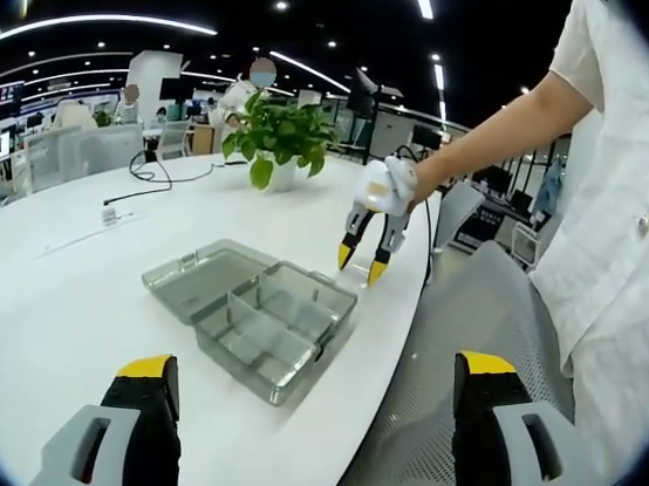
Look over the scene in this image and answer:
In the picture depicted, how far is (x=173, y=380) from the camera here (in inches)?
3.29

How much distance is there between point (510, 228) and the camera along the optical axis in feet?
7.247

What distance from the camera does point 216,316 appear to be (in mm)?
245

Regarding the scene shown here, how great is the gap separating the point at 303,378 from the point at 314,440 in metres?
0.069

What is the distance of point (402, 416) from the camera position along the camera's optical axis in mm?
200

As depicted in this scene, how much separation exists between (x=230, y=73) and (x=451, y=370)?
20.139 ft

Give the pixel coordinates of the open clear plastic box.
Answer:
(267, 314)

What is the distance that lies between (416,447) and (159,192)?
2.583ft

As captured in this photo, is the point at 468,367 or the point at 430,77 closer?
the point at 468,367

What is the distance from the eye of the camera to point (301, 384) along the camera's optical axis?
0.222 m

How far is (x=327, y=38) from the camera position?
3.403 metres

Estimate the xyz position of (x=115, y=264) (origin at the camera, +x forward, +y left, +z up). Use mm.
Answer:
(296, 341, -32)

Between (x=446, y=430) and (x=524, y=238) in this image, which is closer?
(x=446, y=430)

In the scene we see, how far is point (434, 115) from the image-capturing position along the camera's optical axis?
5074 mm

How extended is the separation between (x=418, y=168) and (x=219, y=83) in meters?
5.789

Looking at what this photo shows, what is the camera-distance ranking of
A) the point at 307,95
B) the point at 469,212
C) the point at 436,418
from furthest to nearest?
the point at 307,95, the point at 469,212, the point at 436,418

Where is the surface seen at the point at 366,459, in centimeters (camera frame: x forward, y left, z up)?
(16.3, -4.2, -20.3)

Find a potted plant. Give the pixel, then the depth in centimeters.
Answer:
[279,139], 66.4 centimeters

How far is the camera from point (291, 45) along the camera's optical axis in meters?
3.740
